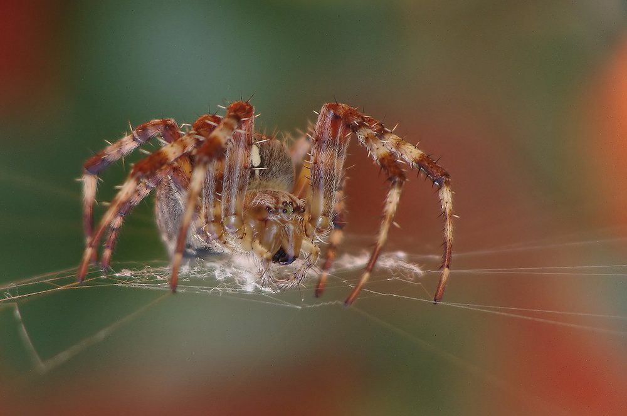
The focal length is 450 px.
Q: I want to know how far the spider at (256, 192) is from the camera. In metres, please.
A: Maybe 0.029 metres.
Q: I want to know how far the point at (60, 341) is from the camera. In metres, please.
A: Maybe 0.025 metres.
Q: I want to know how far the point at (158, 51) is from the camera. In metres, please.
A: Maybe 0.034 metres.
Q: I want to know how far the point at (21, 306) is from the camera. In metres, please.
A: Maybe 0.025 metres.
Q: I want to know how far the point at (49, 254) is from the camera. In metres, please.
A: Maybe 0.028 metres.
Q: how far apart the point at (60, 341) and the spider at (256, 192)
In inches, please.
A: Approximately 0.6 inches.
